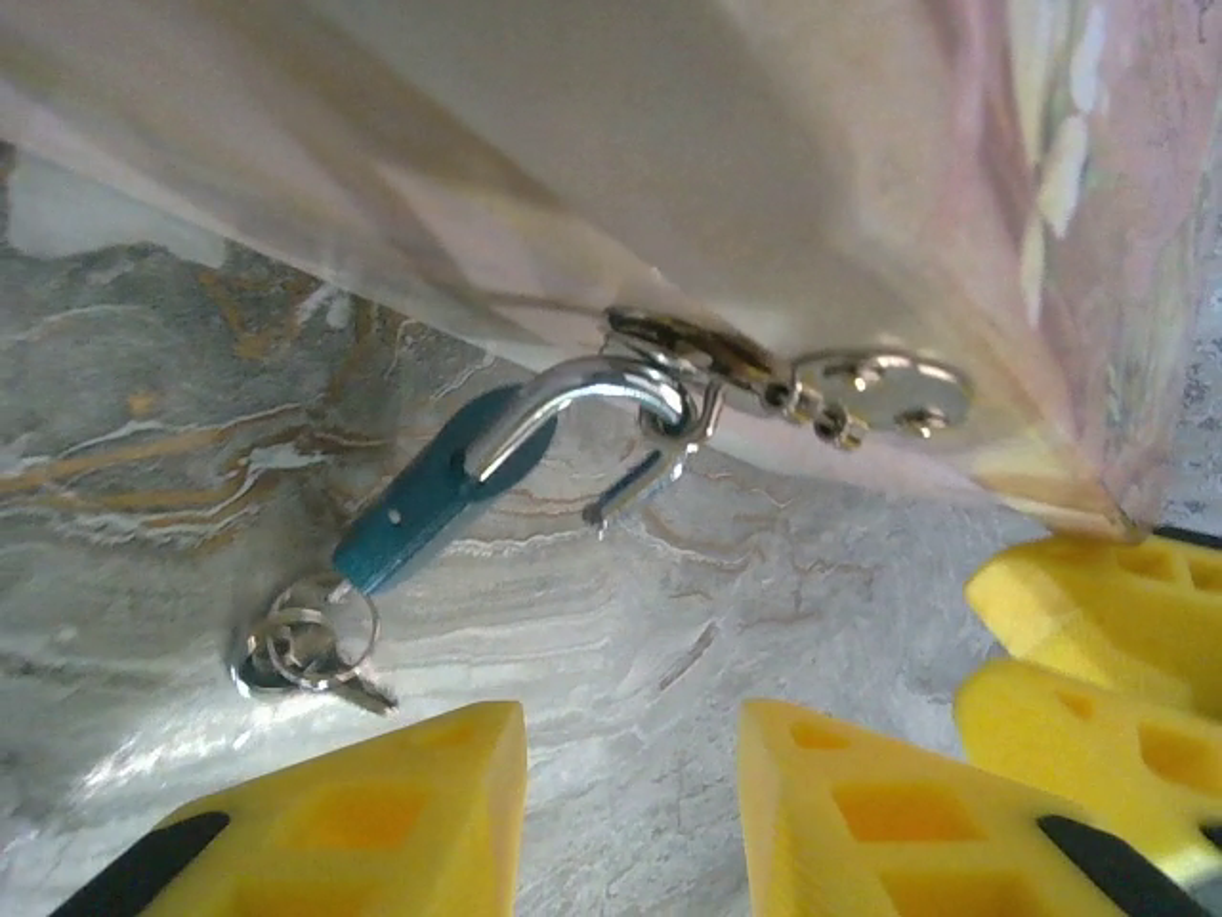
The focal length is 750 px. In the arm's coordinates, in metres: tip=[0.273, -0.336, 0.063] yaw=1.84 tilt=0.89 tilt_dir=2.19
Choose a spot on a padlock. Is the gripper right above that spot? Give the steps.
Padlock: pixel (424, 505)
Where the gripper would land: (412, 639)
Error right in the image: about -0.013 m
Error up in the image: about 0.029 m
Image right, in the arm's axes = (cos(yaw), sin(yaw)) = (cos(1.84), sin(1.84)) = (-0.266, 0.964)
Image up, in the arm's axes = (-sin(yaw), cos(yaw)) = (-0.964, -0.266)
Move = error right * image right + error up * image up = -0.013 * (-0.266, 0.964) + 0.029 * (-0.964, -0.266) = (-0.024, -0.020) m
New position = tip + move = (0.273, -0.336) + (-0.024, -0.020) = (0.249, -0.356) m
Distance to move = sqrt((-0.024)^2 + (-0.020)^2) = 0.031 m
Lined up (within 0.02 m)? 0.031 >= 0.02, so no
